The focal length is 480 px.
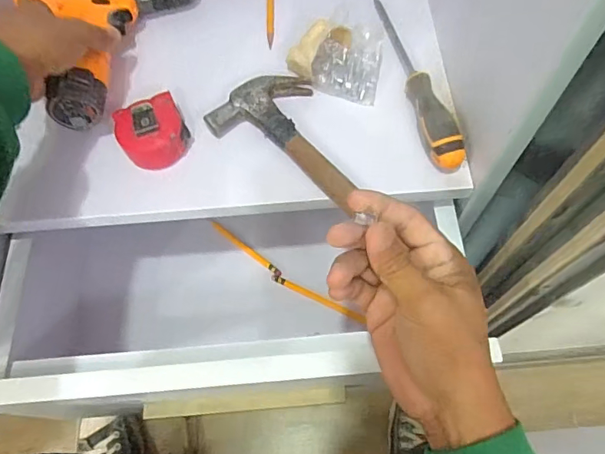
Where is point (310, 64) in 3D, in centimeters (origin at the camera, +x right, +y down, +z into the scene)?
(0.8, -16.1, 47.3)

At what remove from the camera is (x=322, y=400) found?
479 mm

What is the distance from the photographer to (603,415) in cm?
85.2

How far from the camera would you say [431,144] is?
44.5 cm

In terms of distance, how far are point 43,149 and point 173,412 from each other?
293mm

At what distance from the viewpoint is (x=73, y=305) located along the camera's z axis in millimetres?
575

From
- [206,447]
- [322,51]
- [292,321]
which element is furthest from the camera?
[206,447]

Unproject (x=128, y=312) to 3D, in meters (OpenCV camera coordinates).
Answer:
(-0.212, 0.104, 0.597)

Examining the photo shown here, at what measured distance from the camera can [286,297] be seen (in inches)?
23.00

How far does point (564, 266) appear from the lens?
13.25 inches

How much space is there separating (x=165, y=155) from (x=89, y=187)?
86 millimetres

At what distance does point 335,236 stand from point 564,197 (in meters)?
0.163

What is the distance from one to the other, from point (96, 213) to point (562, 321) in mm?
651

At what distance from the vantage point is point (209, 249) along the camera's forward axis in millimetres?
611

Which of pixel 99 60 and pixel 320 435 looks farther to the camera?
pixel 320 435

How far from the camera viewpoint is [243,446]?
0.851 meters

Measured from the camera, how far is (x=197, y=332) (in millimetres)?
596

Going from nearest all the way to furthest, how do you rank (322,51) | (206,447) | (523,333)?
(322,51) < (523,333) < (206,447)

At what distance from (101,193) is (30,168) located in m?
0.080

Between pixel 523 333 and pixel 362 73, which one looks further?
pixel 523 333

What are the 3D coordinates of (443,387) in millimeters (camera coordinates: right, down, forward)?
(85, 97, 290)

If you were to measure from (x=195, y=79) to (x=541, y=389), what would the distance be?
2.658ft
